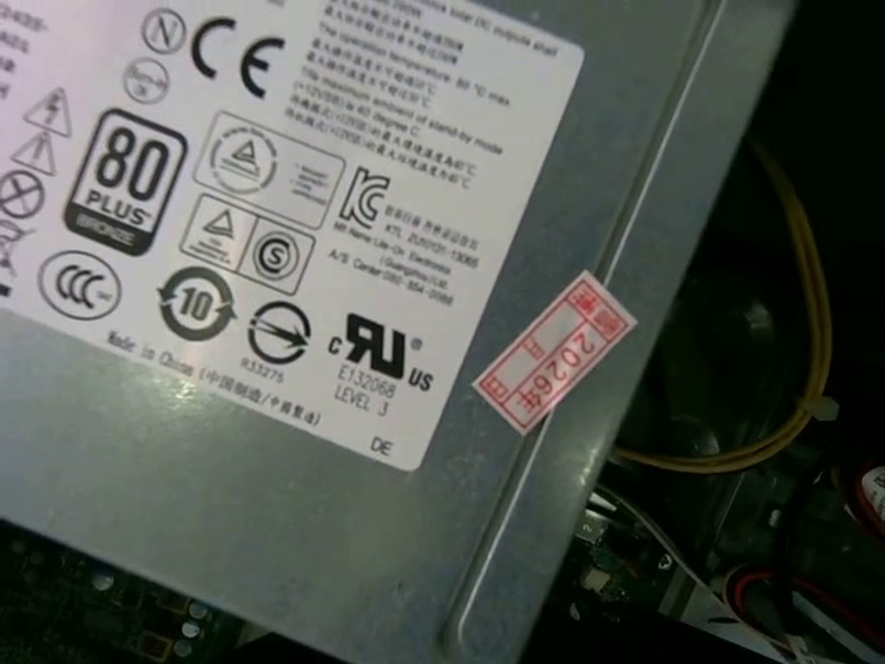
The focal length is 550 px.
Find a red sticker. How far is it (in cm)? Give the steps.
Location: (585, 324)
Opposite edges: (498, 411), (612, 296)
Apparent size = sqrt((612 - 498)^2 + (411 - 296)^2) = 162 px
Physical size ≈ 1.5 cm
Depth = focal length * physical size / apparent size = 550 * 1.5 / 162 = 5.1 cm
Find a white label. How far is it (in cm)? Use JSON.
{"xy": [263, 199], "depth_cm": 5.1}
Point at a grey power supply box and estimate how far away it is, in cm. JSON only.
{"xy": [560, 134], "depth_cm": 5.0}
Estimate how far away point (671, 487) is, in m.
0.203
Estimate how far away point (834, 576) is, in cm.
20.1
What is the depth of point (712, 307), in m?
0.204
